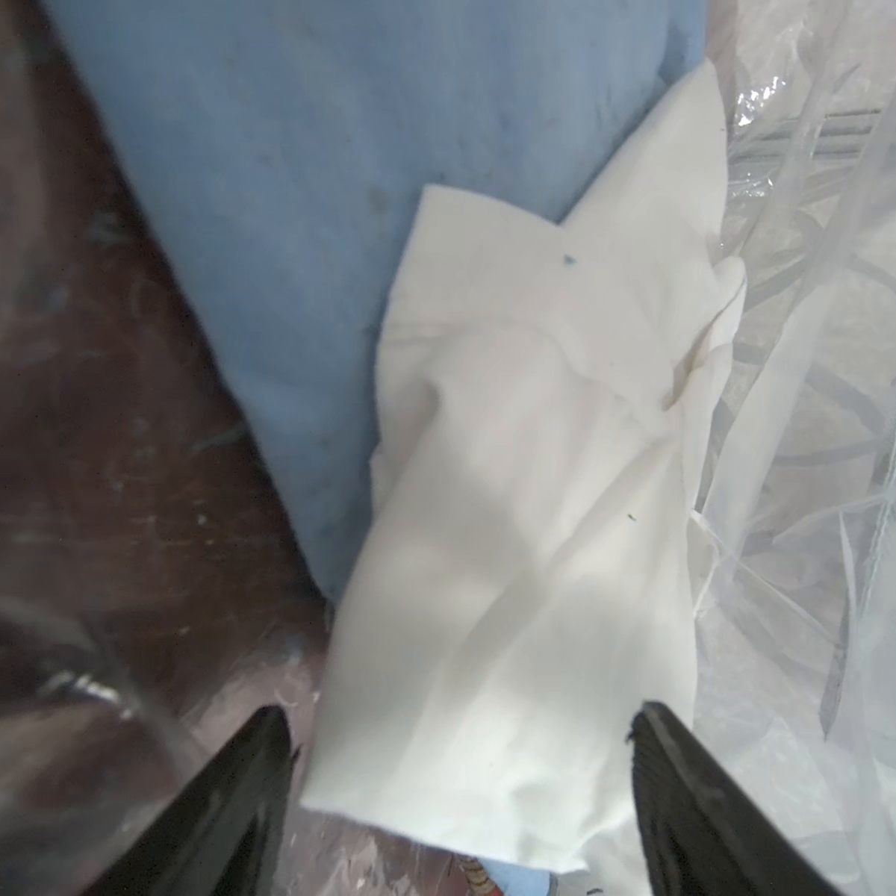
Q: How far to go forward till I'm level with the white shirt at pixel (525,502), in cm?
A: 2.4
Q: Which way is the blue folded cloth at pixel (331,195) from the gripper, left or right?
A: left
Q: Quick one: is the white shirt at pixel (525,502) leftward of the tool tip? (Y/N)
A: N
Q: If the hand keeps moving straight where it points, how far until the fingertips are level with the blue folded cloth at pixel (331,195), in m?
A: 0.026
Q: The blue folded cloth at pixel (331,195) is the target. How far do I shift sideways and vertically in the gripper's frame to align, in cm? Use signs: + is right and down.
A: -2.1, -8.5
